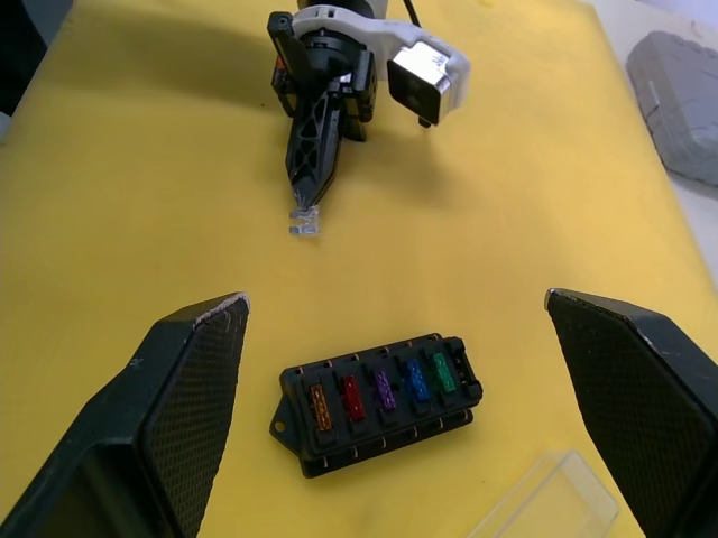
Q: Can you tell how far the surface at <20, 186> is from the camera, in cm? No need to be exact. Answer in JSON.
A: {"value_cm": 23}
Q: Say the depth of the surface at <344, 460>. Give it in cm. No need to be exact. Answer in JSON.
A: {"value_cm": 20}
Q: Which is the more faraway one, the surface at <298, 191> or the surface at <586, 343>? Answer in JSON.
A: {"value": "surface at <298, 191>"}
